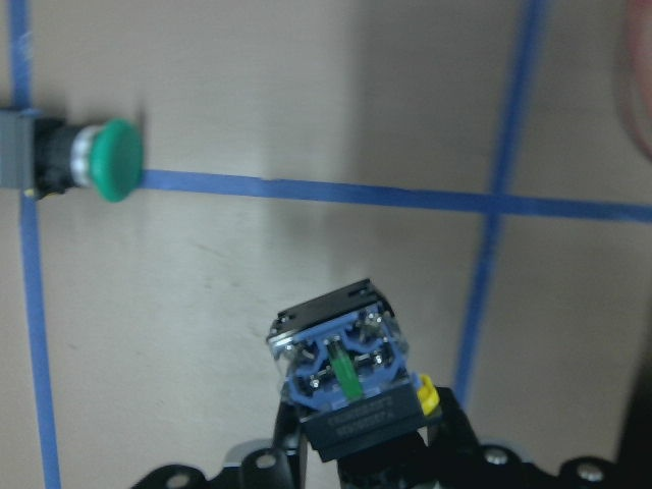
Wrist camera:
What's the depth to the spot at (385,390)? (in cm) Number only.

13.0

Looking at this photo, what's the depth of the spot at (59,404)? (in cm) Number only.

29.6

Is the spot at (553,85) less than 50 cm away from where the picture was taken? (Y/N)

Y

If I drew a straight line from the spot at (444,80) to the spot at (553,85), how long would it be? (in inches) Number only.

2.3

